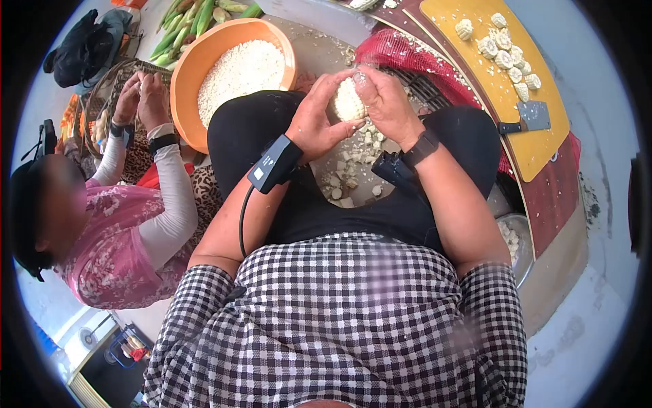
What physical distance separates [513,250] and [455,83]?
2.993ft

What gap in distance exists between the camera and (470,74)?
0.362 metres

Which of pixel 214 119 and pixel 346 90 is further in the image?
pixel 214 119

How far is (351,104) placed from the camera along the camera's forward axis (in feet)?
0.794

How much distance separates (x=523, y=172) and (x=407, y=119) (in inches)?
20.95

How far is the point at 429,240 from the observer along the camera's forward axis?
313 mm

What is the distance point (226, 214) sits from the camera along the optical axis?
275 millimetres

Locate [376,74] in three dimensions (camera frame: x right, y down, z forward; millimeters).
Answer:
(62, -162, 216)

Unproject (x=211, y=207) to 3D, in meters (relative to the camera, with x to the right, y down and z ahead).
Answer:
(-0.247, 0.005, 0.402)

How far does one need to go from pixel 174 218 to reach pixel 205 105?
607 mm

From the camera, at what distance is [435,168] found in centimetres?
23.4

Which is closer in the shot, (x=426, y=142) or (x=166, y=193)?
(x=426, y=142)

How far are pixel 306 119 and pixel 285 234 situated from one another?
0.603ft

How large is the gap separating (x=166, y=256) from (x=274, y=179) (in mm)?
288

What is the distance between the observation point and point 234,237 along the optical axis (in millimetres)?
272

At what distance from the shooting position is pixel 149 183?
1.535 ft

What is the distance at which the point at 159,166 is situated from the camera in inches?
12.07

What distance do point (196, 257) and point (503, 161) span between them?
2.546 feet

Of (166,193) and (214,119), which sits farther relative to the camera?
(166,193)

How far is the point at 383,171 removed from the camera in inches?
10.86

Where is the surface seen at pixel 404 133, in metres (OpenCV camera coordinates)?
(0.097, -0.089, 0.234)

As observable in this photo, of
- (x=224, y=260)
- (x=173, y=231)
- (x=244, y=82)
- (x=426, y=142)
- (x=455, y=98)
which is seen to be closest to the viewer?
(x=426, y=142)

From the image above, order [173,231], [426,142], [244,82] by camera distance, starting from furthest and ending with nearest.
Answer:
1. [244,82]
2. [173,231]
3. [426,142]
